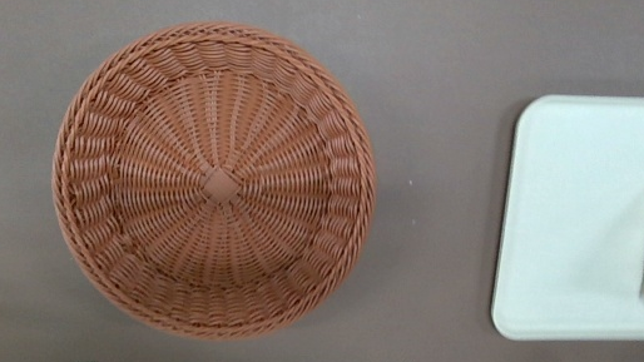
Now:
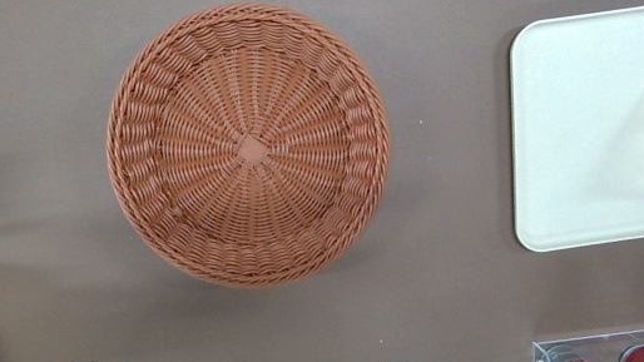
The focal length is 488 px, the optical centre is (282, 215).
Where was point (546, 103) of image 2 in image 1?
[545, 183]
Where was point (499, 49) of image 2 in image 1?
[505, 118]
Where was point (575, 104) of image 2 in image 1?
[574, 189]
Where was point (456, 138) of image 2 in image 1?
[445, 205]
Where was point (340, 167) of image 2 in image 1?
[315, 218]
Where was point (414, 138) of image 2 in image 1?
[400, 198]
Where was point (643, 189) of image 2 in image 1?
[629, 288]
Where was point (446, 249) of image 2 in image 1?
[416, 321]
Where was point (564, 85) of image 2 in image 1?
[566, 168]
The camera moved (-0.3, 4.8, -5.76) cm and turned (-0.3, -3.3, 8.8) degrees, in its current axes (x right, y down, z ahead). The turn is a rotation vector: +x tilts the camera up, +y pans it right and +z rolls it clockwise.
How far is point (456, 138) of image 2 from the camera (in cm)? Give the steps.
In image 1: (445, 205)
Lens distortion: small
With the camera's turn undone = (445, 205) rotated by (0.3, 3.3, -8.8) degrees = (473, 175)
Shift in y = 175 - 138 = 37 px
Pixels from centre = 175 - 215 = -40 px
Depth = (focal length · move down - pixels from centre · move ahead) / shift = (488 · 4.8 - (-40) · (-5.76)) / 37 = (2342.4 - 230.4) / 37 = 2112 / 37 = 57.1 cm
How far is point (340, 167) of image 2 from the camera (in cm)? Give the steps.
In image 1: (315, 218)
Lens distortion: small
With the camera's turn undone = (315, 218) rotated by (0.3, 3.3, -8.8) degrees = (343, 208)
Shift in y = 208 - 167 = 41 px
Pixels from centre = 208 - 215 = -7 px
Depth = (focal length · move down - pixels from centre · move ahead) / shift = (488 · 4.8 - (-7) · (-5.76)) / 41 = (2342.4 - 40.32) / 41 = 2302.08 / 41 = 56.1 cm
